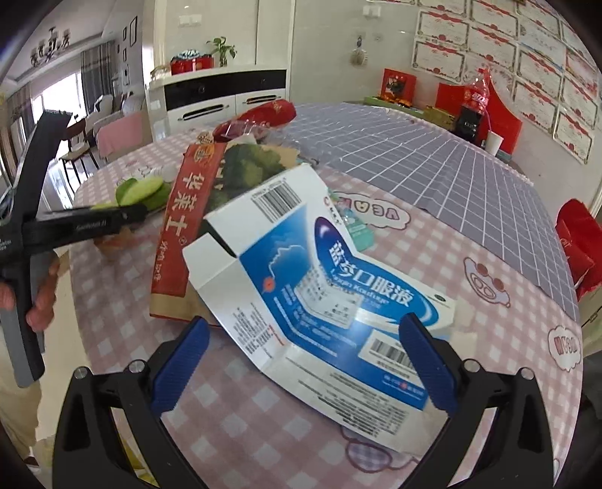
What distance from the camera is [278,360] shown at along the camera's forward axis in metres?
0.118

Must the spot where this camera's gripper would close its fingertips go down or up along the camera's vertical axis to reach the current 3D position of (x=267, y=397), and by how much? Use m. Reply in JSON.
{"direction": "down", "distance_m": 0.040}

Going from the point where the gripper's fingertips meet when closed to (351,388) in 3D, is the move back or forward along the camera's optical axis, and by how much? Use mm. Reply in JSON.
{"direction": "back", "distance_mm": 23}

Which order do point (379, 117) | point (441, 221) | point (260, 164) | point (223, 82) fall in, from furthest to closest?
1. point (223, 82)
2. point (379, 117)
3. point (441, 221)
4. point (260, 164)

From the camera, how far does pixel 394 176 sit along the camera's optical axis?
0.972 feet

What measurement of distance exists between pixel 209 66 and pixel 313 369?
4.648ft

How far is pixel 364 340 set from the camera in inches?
4.91

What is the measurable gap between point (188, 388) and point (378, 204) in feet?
0.779

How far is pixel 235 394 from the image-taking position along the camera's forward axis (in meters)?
0.103

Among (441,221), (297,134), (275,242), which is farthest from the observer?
(297,134)

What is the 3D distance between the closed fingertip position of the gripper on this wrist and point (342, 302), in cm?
2.8

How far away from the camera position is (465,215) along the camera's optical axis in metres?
0.244

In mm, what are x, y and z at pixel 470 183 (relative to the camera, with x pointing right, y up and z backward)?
(304, 125, -327)

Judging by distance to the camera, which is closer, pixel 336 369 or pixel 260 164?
pixel 336 369

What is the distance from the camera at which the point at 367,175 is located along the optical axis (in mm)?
287

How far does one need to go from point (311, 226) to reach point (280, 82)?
1.575m

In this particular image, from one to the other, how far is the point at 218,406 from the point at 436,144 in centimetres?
65.3

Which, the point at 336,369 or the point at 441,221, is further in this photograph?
the point at 441,221

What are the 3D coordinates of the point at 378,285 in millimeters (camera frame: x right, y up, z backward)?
(52, -22, -151)

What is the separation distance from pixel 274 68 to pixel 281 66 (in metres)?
0.067

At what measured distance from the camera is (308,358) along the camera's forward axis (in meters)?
0.119

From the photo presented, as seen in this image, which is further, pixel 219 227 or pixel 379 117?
pixel 379 117

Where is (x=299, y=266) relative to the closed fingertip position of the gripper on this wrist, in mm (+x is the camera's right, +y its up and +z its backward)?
(-3, 28, -7)

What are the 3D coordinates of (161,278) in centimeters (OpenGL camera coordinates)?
(-8.3, -1.5, -11.8)

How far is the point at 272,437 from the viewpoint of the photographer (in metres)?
0.088

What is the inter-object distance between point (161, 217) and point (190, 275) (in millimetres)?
153

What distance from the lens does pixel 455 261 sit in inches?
7.25
